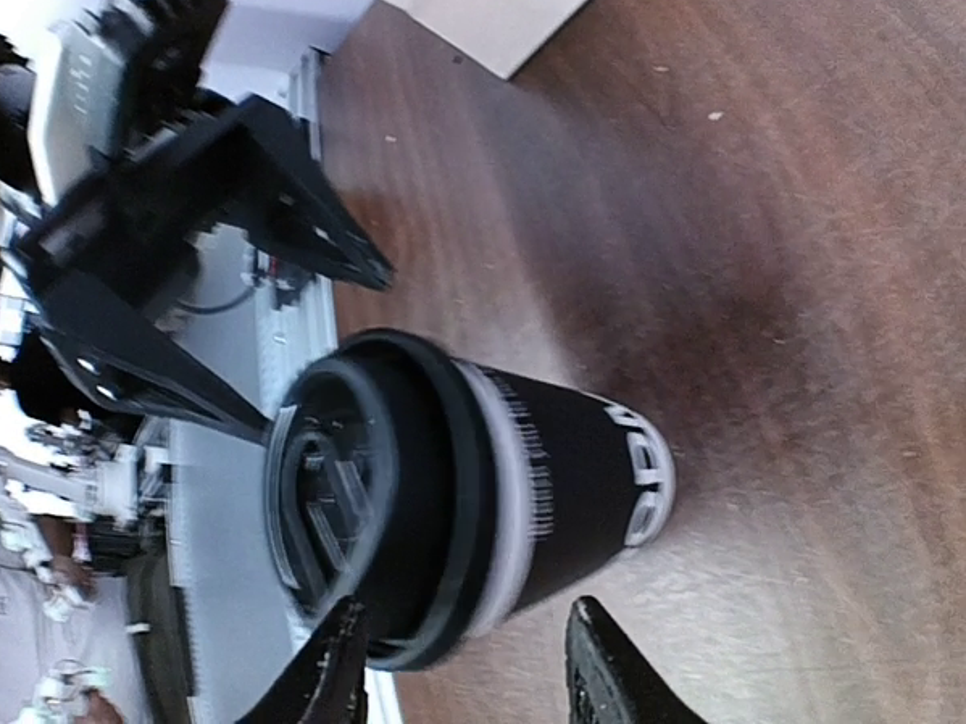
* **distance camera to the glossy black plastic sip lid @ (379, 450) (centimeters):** 11
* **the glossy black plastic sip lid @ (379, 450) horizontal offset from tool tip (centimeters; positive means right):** -2
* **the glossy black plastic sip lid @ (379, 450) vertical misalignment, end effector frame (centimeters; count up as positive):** 2
